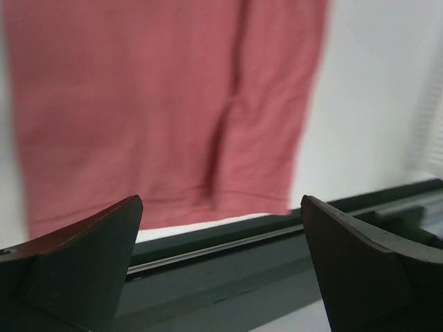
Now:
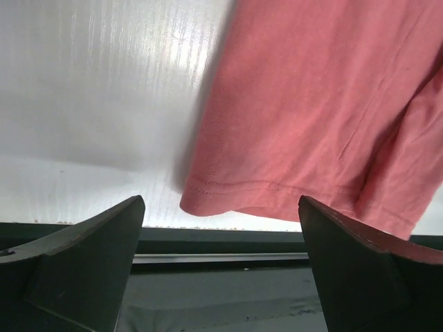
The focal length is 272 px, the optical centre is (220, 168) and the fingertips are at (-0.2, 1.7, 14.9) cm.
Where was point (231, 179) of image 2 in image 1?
[61, 213]
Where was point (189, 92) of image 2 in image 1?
out of view
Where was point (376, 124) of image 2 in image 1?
[201, 129]
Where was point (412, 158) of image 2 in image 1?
[256, 145]
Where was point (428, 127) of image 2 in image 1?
[254, 118]
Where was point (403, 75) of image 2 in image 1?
[206, 86]
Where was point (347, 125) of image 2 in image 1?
[170, 138]
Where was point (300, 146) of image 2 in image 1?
[130, 168]
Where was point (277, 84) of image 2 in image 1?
[76, 128]
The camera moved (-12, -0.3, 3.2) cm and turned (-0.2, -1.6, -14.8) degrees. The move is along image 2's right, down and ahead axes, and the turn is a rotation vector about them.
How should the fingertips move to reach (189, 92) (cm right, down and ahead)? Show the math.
Same point in image 1: out of view, so can't triangulate
Depth by eye ≈ 14.9 cm
Right of the camera = (x - centre x) · depth / focal length = (189 - 220) · 14.9 / 272 = -1.7 cm
Down from the camera = (y - centre y) · depth / focal length = (92 - 168) · 14.9 / 272 = -4.2 cm
From the fingertips = (right, down, depth) - fingertips = (-1.7, -4.2, 14.9) - (-0.2, 1.7, 14.9) = (-1.5, -5.9, 0.0) cm
Between the fingers? no
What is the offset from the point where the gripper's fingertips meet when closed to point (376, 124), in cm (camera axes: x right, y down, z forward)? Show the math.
Same point in image 1: (201, 129)
Lens distortion: small
With the camera's turn undone = (201, 129) rotated by (0.2, 1.6, 14.8) degrees = (219, 125)
Disparity in x = 219 - 376 = -157 px
Pixels from centre = 219 - 220 = -1 px
Depth = (focal length · move right - pixels from centre · move ahead) / disparity = (272 · (-12) - (-1) · 3.2) / (-157) = (-3264 - (-3.2)) / (-157) = -3260.8 / (-157) = 20.8 cm
Right of the camera ≈ 12.1 cm
Down from the camera ≈ -3.4 cm
From the fingertips = (right, down, depth) - fingertips = (12.1, -3.4, 20.8) - (-0.2, 1.7, 14.9) = (12.3, -5.1, 5.9) cm
Between the fingers? no
